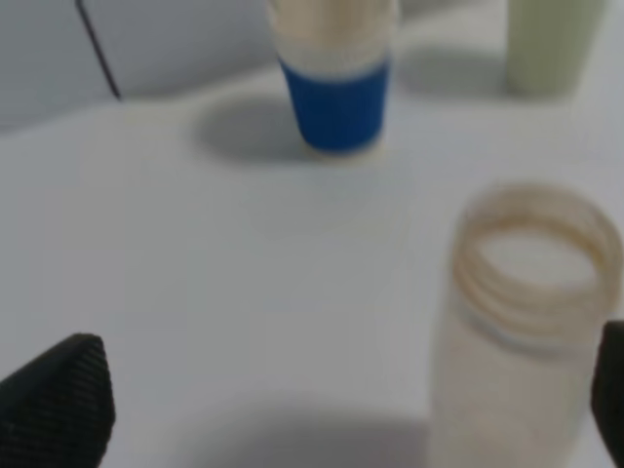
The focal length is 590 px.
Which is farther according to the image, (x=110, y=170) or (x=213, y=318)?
(x=110, y=170)

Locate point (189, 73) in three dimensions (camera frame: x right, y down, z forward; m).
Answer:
(-0.104, -0.134, 0.509)

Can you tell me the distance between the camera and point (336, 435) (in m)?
0.24

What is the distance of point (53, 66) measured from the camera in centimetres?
46.7

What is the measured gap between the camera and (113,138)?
1.378 feet

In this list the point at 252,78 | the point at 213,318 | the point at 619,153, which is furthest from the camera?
the point at 252,78

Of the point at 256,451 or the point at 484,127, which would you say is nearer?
the point at 256,451

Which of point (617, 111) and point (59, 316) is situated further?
point (617, 111)

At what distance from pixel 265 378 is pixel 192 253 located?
0.303ft

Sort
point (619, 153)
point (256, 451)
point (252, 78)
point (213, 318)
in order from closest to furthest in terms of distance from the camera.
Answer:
1. point (256, 451)
2. point (213, 318)
3. point (619, 153)
4. point (252, 78)

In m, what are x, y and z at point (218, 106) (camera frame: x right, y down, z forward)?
(-0.069, -0.093, 0.448)

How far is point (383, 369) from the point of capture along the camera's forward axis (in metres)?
0.27

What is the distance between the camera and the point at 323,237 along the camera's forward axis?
1.079 feet

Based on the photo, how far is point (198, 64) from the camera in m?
0.51

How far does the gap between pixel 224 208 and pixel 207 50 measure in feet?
0.69

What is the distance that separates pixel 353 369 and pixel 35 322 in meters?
0.16

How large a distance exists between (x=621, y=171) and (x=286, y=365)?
239mm

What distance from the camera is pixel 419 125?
414mm

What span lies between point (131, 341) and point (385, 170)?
0.18m

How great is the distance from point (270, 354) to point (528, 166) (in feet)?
0.67

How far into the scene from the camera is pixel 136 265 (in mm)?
321

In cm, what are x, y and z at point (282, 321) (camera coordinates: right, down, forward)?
(-1.4, 4.4, 28.8)

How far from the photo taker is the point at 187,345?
282 mm
